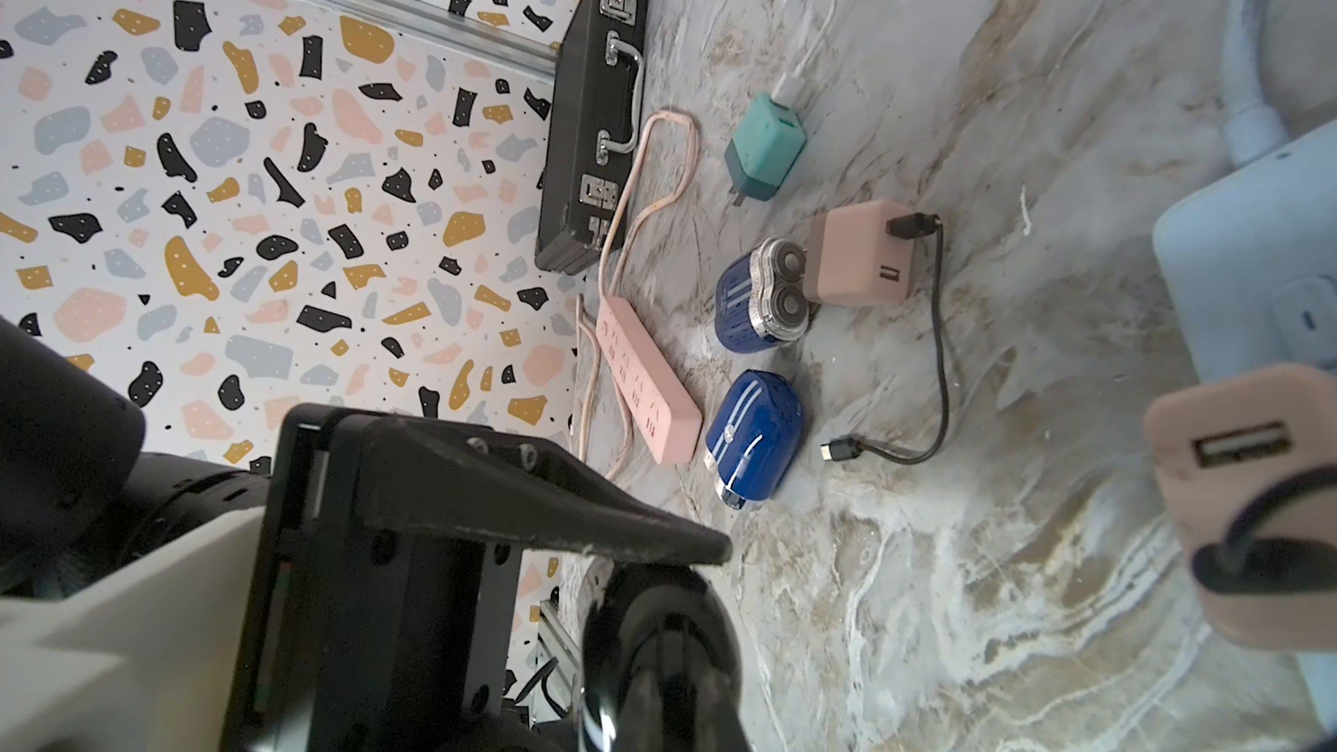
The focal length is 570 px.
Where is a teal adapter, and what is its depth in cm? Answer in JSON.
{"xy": [764, 148], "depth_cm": 33.9}
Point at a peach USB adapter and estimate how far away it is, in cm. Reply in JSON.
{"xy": [1292, 506], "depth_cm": 8.6}
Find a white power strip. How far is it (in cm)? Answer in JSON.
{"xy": [1335, 267], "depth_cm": 11.6}
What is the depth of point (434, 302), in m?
0.783
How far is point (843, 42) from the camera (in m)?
0.319
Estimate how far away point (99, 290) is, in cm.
64.0
